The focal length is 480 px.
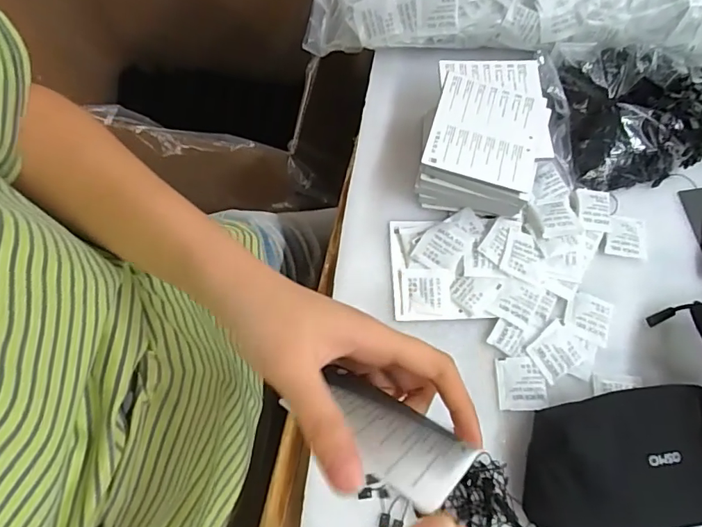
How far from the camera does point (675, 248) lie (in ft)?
1.434

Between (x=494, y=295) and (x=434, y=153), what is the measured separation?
0.131m

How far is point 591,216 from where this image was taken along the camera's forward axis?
434 mm

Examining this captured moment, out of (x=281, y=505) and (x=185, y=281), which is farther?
(x=281, y=505)

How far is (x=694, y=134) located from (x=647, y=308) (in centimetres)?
16.7

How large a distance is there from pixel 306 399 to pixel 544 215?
306mm

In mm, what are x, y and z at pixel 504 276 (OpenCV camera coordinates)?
(133, 11, 413)

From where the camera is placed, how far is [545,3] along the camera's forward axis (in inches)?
17.29

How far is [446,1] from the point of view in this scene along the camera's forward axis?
0.448 metres

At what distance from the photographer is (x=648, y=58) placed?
0.428 m

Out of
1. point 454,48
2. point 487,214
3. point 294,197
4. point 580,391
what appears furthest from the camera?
point 294,197

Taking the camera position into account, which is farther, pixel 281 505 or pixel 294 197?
pixel 294 197

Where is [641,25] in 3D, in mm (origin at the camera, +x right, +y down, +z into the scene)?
(279, -228, 448)

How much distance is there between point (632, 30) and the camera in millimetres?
450

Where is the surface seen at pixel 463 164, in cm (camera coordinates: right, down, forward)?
(9.5, -8.3, 40.0)

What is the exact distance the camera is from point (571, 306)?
412 mm

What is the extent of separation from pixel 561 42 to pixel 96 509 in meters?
0.527

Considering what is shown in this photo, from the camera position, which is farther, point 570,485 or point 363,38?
point 363,38

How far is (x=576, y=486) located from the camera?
33.9 centimetres

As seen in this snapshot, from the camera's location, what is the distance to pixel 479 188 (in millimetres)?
398

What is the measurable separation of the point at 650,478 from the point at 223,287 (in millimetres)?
332

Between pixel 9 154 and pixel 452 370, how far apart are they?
27.5cm

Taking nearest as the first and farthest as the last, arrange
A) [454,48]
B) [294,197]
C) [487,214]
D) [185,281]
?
[185,281], [487,214], [454,48], [294,197]
